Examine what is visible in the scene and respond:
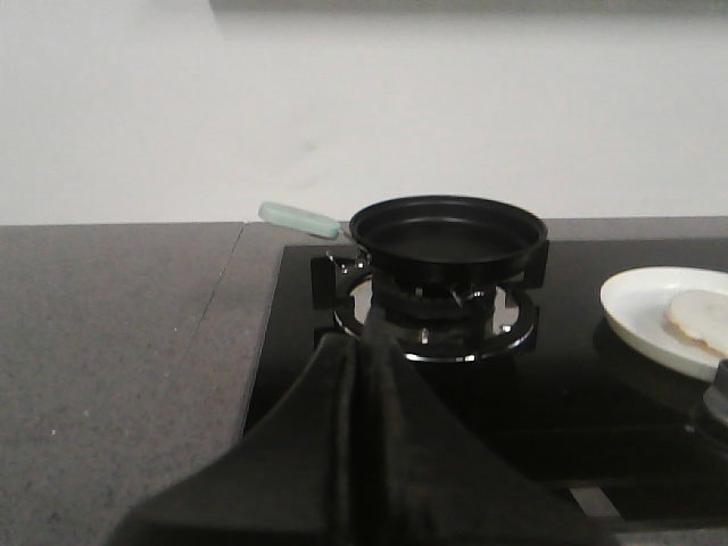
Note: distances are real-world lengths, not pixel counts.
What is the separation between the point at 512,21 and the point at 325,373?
0.666 meters

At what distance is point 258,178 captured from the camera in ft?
2.392

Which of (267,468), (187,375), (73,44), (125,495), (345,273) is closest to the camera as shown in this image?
(267,468)

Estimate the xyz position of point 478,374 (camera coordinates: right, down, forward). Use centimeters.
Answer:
(8.4, 9.4, 41.4)

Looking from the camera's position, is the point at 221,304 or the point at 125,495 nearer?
the point at 125,495

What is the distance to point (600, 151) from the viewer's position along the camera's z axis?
0.745m

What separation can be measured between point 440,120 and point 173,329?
41.9cm

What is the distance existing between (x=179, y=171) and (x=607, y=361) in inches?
21.41

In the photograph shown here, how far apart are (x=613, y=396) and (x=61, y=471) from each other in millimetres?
360

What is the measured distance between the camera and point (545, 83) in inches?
27.68

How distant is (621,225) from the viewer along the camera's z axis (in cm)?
74.7

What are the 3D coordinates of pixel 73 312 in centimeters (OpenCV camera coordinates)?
(-26.6, 5.9, 51.2)

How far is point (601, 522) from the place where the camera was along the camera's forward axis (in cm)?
28.9

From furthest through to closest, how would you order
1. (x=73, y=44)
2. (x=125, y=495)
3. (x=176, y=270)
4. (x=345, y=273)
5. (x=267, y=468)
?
(x=73, y=44) → (x=176, y=270) → (x=345, y=273) → (x=125, y=495) → (x=267, y=468)

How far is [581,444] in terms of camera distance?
348 millimetres

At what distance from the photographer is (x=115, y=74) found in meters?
0.664

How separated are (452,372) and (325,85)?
1.355ft

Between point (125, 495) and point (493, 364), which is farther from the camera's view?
point (493, 364)

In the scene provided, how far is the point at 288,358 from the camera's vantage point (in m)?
0.436

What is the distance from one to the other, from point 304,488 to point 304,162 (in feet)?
2.232

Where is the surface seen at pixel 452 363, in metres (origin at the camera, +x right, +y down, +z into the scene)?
(0.067, 0.089, 0.428)

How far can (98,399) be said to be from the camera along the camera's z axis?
0.395 metres

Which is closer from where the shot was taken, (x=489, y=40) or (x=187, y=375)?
(x=187, y=375)
